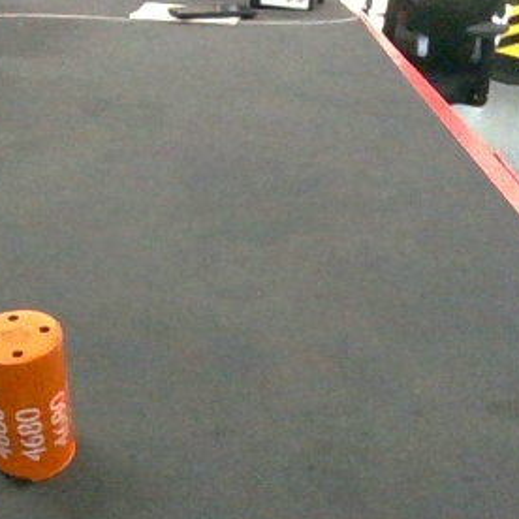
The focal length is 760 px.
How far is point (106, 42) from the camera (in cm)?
126.5
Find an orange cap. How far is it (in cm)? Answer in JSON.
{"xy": [27, 397], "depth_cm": 36.2}
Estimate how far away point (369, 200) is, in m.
0.729
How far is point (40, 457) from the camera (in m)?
0.385
